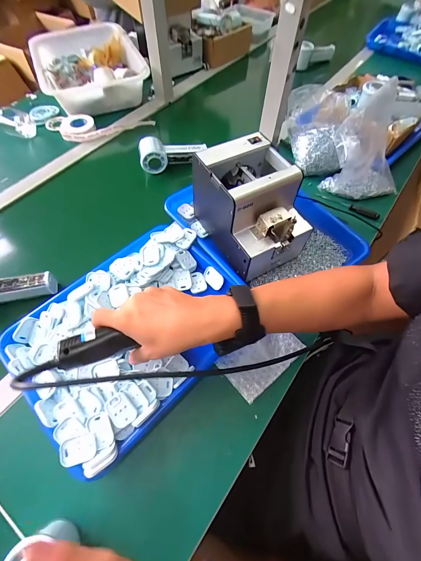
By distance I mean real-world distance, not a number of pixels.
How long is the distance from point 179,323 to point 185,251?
20.9 centimetres

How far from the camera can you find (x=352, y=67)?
3.190ft

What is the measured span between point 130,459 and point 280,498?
0.257m

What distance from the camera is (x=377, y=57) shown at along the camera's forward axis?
0.945 metres

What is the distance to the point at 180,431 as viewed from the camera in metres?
0.381

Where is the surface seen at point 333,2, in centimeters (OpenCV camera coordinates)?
(61.8, -139.2, 135.0)

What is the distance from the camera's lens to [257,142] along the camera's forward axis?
435mm

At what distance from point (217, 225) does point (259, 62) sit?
92.1cm

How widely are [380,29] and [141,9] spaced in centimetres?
101.0

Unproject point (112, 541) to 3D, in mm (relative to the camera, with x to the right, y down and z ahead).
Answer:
(-115, 306, 316)

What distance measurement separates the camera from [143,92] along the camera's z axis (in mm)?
710

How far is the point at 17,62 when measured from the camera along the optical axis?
1462mm

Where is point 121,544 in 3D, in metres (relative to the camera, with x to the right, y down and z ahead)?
(-0.105, 0.311, 0.317)

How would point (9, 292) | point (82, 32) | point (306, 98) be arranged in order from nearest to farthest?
point (9, 292) < point (306, 98) < point (82, 32)

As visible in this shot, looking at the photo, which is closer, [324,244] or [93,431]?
[93,431]

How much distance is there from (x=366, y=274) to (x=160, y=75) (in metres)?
0.722

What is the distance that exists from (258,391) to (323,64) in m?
1.117

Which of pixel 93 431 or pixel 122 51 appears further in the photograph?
pixel 122 51

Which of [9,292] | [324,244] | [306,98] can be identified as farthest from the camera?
[306,98]

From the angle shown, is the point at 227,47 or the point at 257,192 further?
the point at 227,47

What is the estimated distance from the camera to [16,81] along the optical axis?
162.0 cm

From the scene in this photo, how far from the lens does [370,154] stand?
55.3 cm

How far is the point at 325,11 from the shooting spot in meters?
1.301
